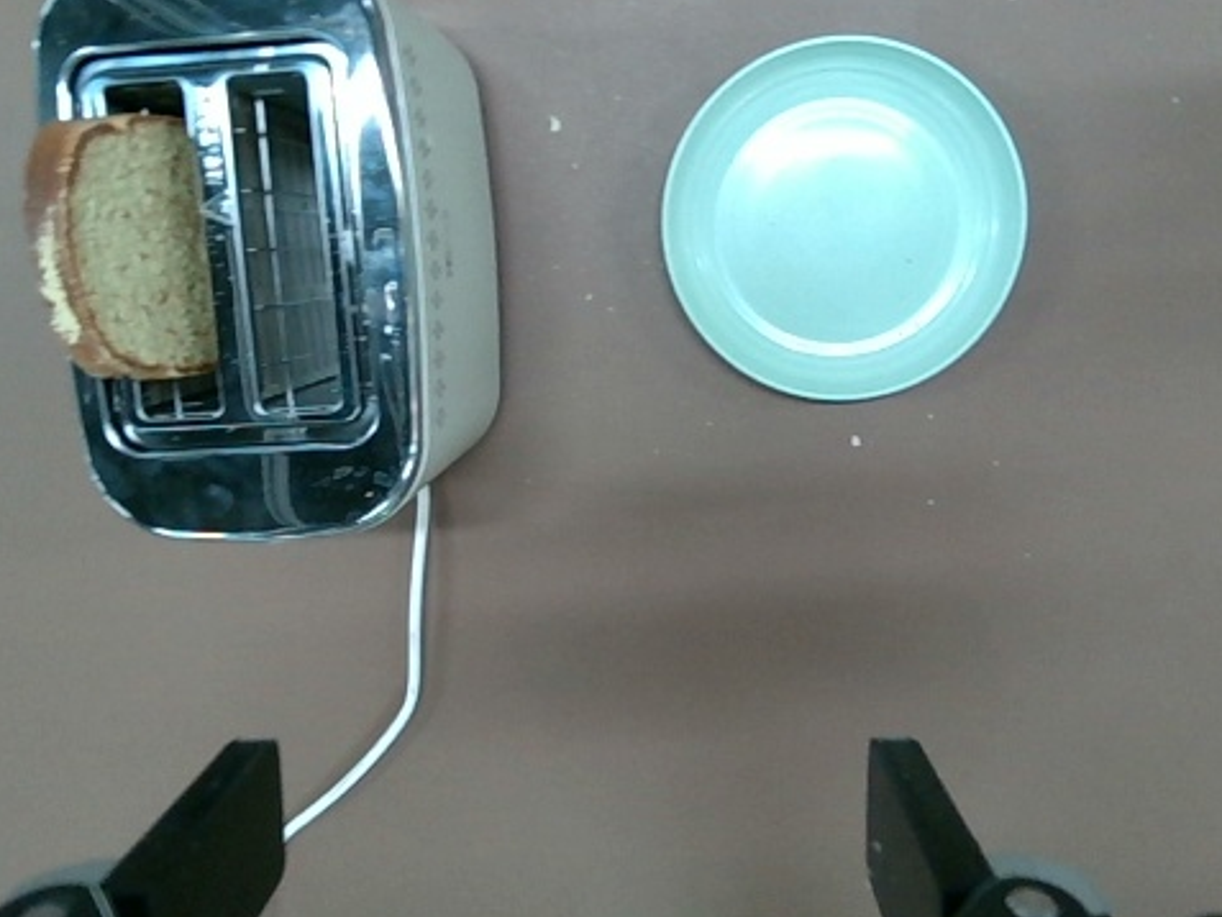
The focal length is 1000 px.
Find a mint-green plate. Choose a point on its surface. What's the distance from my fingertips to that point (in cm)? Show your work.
Where the fingertips would meet: at (579, 760), depth ≈ 16.4 cm
Mint-green plate: at (846, 183), depth ≈ 55.8 cm
Forward = object depth - fingertip depth = 55.8 - 16.4 = 39.4 cm
Right of the fingertips ≈ 12.6 cm
Down from the fingertips ≈ -17.6 cm
Total distance = sqrt(forward^2 + right^2 + down^2) = sqrt(39.4^2 + 12.6^2 + (-17.6)^2) = 45.0 cm
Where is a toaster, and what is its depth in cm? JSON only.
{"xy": [329, 106], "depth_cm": 39.5}
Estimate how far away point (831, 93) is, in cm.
54.8
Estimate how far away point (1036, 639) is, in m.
0.596
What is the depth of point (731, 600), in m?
0.604
